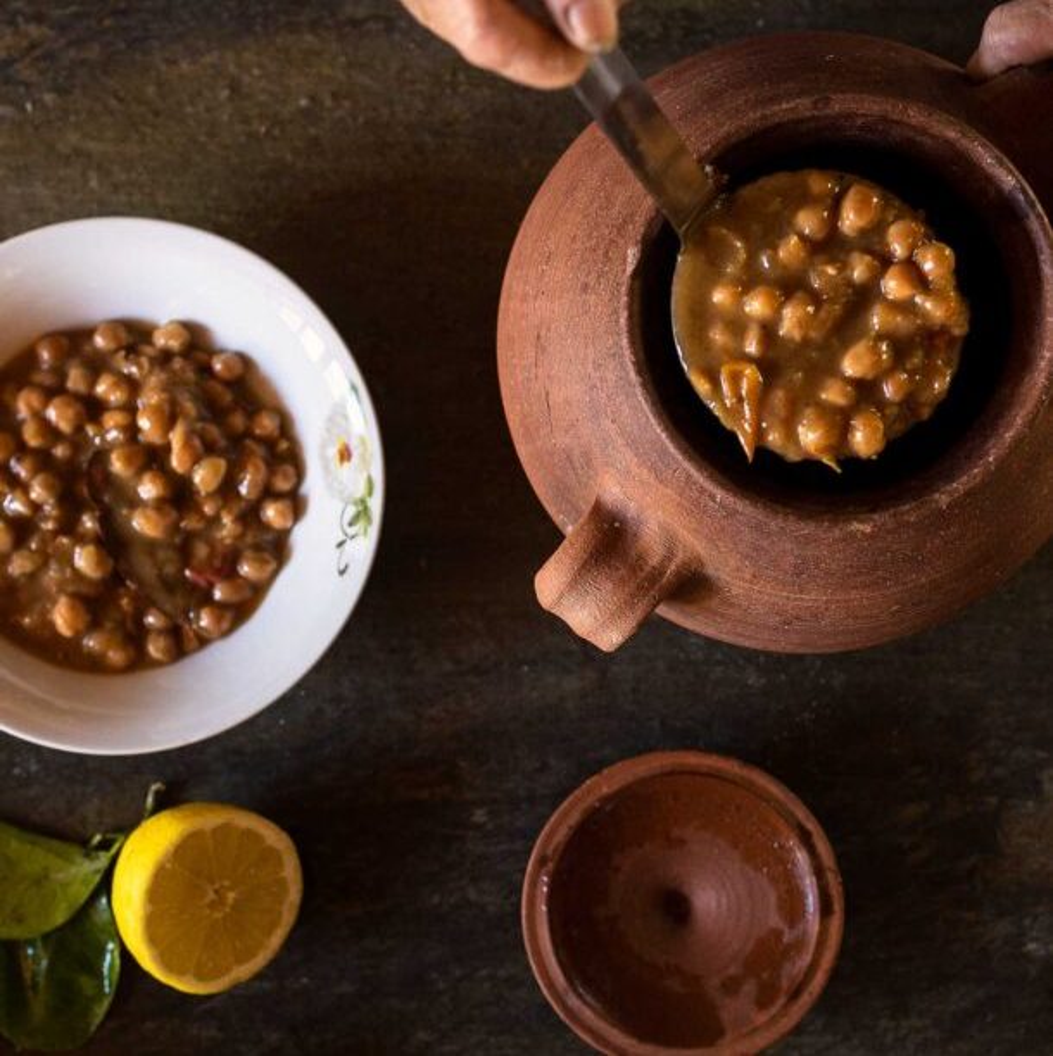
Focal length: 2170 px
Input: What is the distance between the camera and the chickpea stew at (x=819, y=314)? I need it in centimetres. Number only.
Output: 62.1
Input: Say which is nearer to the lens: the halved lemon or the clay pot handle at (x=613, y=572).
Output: clay pot handle
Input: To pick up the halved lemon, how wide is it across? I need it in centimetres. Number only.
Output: 6.6
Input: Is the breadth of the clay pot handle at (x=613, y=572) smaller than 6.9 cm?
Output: Yes
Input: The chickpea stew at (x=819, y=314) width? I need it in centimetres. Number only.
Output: 8.6
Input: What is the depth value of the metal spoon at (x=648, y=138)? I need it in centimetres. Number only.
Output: 59.0
